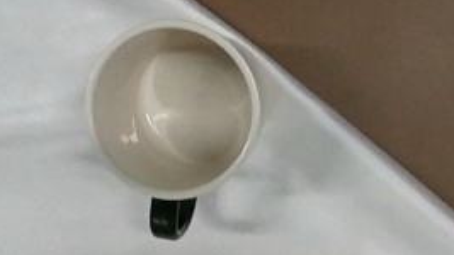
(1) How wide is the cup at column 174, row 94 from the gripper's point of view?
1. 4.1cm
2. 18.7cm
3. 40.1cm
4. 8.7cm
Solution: 4
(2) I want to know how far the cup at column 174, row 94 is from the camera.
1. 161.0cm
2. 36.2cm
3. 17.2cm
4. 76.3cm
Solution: 2
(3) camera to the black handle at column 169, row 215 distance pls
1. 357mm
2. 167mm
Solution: 1
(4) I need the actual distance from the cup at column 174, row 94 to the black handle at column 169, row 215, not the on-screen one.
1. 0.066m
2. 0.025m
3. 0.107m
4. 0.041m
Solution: 1
